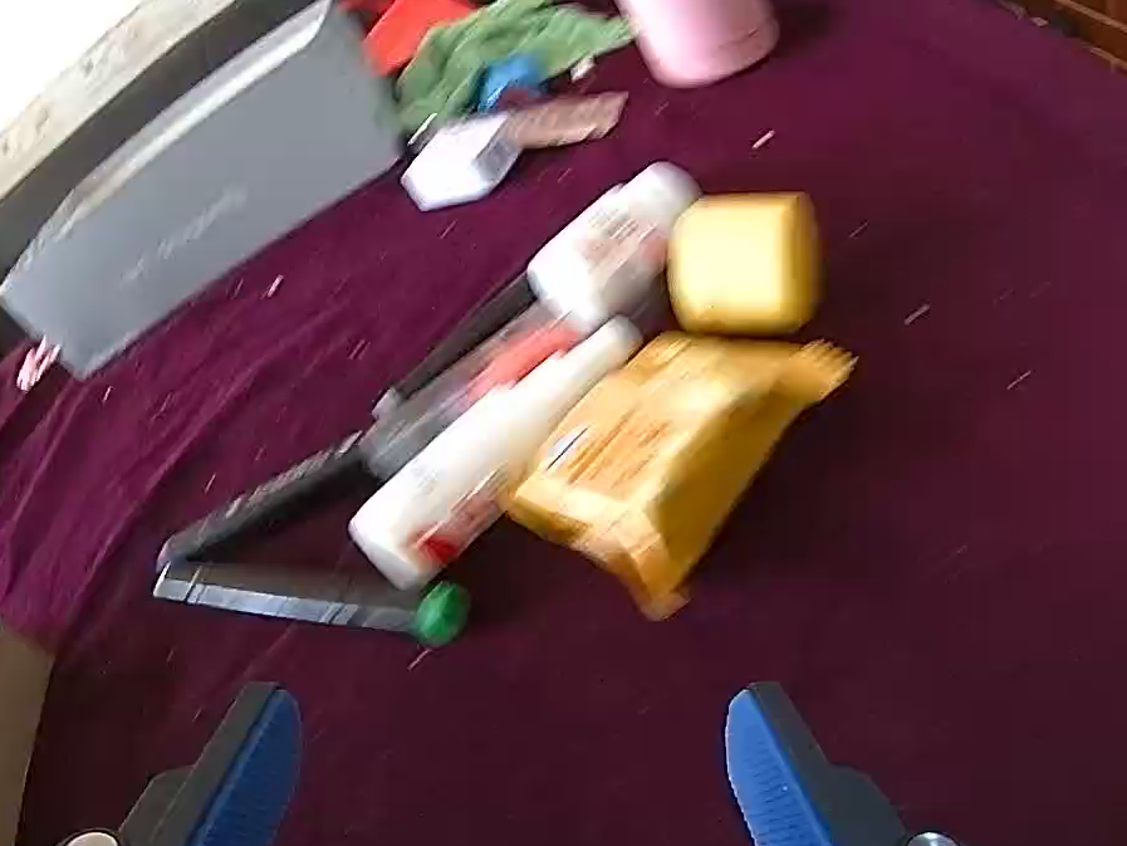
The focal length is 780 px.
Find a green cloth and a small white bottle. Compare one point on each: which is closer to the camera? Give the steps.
Green cloth: at (439, 87), depth ≈ 46.2 cm
Small white bottle: at (432, 512), depth ≈ 21.3 cm
Compare the depths: 21.3 < 46.2
Closer to the camera: small white bottle
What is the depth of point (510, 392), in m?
0.222
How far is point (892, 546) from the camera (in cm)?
16.5
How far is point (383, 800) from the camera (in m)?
0.191
